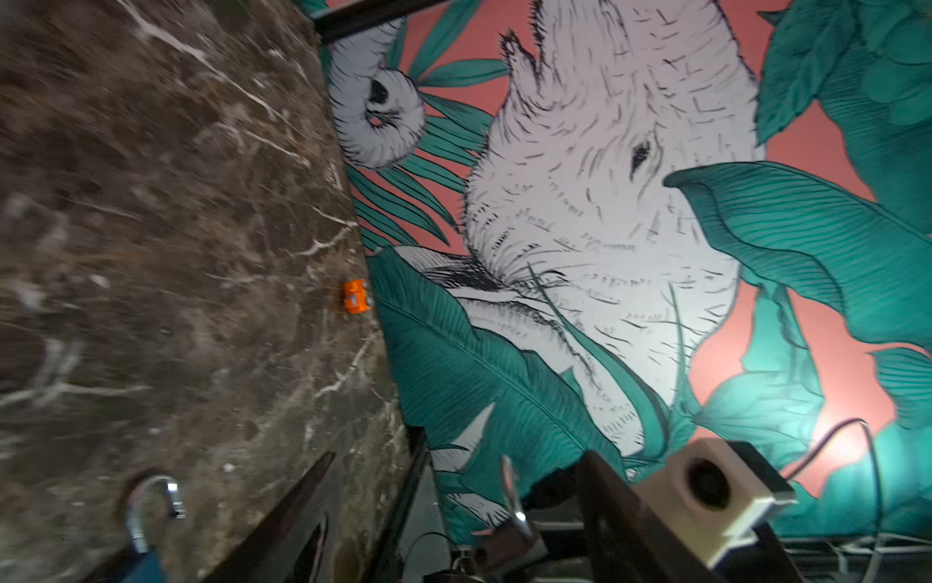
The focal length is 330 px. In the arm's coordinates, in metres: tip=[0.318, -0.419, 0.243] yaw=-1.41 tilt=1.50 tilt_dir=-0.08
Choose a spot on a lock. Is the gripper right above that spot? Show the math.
Lock: at (141, 563)
Going straight down, the gripper lands: left of the picture
Error right in the picture: about 0.083 m
Error up in the picture: about 0.007 m
Picture right, in the arm's axes = (cos(yaw), sin(yaw)) = (cos(-1.41), sin(-1.41)) = (0.160, -0.987)
Picture up, in the arm's axes = (-sin(yaw), cos(yaw)) = (0.987, 0.160)
Move = error right * picture right + error up * picture up = 0.083 * (0.160, -0.987) + 0.007 * (0.987, 0.160) = (0.020, -0.081) m
New position = tip + move = (0.318, -0.419) + (0.020, -0.081) = (0.338, -0.500) m
Length of the move = sqrt(0.020^2 + (-0.081)^2) = 0.083 m
Lined up (within 0.02 m)? 0.083 >= 0.02, so no
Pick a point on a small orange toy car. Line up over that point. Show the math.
Small orange toy car: at (354, 290)
Going straight down, the gripper lands: left of the picture
Error right in the picture: about 0.165 m
Error up in the picture: about 0.306 m
Picture right, in the arm's axes = (cos(yaw), sin(yaw)) = (cos(-1.41), sin(-1.41)) = (0.160, -0.987)
Picture up, in the arm's axes = (-sin(yaw), cos(yaw)) = (0.987, 0.160)
Move = error right * picture right + error up * picture up = 0.165 * (0.160, -0.987) + 0.306 * (0.987, 0.160) = (0.328, -0.114) m
New position = tip + move = (0.318, -0.419) + (0.328, -0.114) = (0.646, -0.533) m
Length of the move = sqrt(0.328^2 + (-0.114)^2) = 0.347 m
Lined up already (within 0.02 m)? 0.347 >= 0.02, so no
